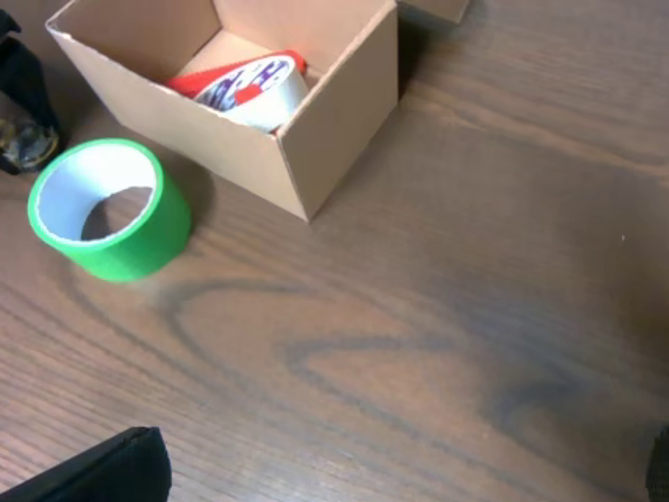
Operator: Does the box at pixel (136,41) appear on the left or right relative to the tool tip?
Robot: With the gripper as reference, the box at pixel (136,41) sits to the left.
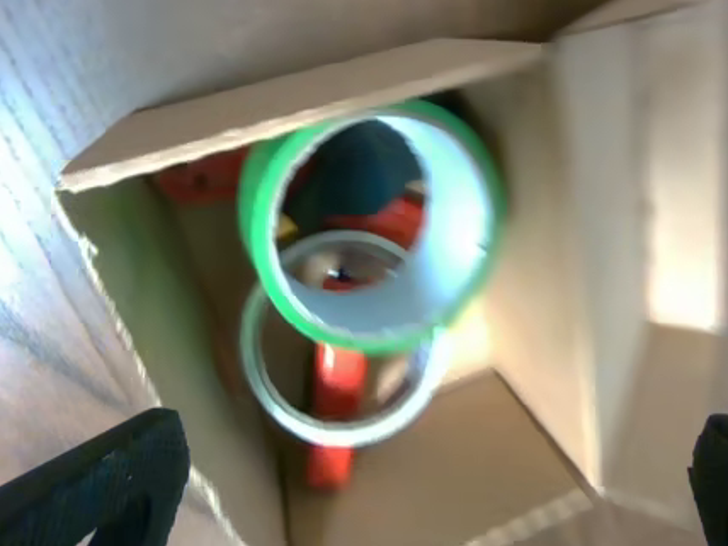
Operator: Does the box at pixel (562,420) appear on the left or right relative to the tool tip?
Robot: With the gripper as reference, the box at pixel (562,420) sits to the right.
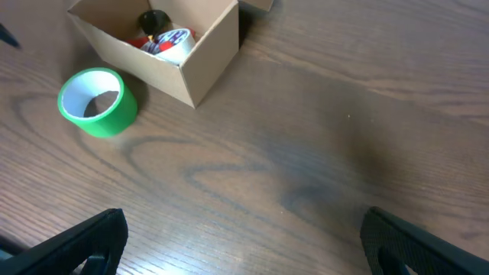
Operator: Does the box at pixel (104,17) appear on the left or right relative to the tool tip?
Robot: With the gripper as reference, the box at pixel (104,17) sits to the left.
